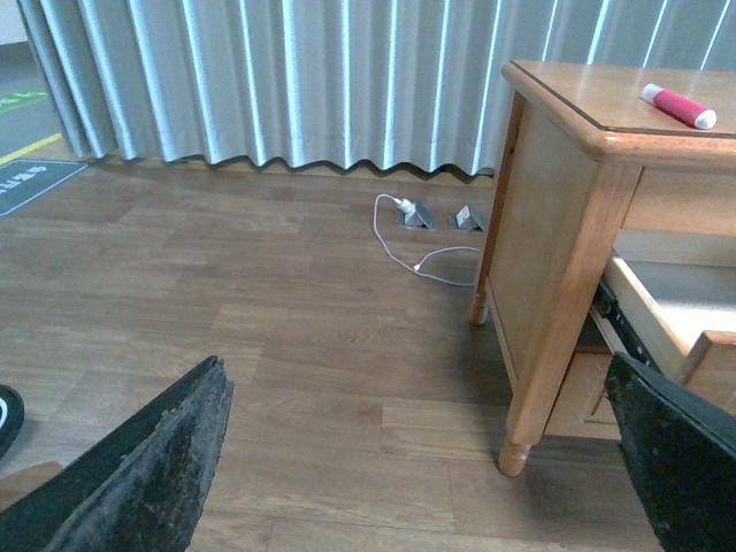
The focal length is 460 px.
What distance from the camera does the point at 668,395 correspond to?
3.18 inches

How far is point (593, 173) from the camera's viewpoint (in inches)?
15.89

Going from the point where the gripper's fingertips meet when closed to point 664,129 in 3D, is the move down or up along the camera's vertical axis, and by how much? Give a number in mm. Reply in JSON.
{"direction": "up", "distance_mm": 145}

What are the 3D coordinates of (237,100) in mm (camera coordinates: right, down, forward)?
(-449, -626, 1571)

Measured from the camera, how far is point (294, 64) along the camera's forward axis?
1.47m

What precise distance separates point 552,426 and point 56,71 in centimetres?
179.5

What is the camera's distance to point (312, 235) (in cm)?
129.8

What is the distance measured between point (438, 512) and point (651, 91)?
578mm

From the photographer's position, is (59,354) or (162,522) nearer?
(162,522)

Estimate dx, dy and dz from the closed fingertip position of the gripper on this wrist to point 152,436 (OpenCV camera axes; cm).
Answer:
(-4.4, 0.6, -3.0)

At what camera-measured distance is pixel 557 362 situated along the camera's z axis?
0.53 m

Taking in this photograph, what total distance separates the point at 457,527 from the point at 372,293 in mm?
561

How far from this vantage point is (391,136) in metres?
1.60

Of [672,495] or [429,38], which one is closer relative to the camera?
[672,495]

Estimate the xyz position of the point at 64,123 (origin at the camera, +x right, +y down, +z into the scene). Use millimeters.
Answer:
(-1059, -556, 1588)

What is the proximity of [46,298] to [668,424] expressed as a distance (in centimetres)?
120.8

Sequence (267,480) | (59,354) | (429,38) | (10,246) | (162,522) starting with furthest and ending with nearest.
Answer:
(429,38), (10,246), (59,354), (267,480), (162,522)

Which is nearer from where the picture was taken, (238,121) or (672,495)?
(672,495)

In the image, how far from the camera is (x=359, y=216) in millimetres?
1408

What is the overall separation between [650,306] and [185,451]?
419 mm

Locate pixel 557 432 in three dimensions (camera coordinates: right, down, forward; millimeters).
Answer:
(251, 200, 606)

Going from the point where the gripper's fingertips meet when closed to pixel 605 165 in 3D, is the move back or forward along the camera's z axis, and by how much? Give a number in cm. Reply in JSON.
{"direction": "forward", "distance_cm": 29.2}

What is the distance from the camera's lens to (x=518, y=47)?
1444mm

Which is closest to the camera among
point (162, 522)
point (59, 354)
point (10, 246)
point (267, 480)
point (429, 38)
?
point (162, 522)

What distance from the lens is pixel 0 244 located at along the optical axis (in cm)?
119.1

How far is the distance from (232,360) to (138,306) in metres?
0.29

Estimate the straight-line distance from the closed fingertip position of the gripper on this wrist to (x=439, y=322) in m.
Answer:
0.91
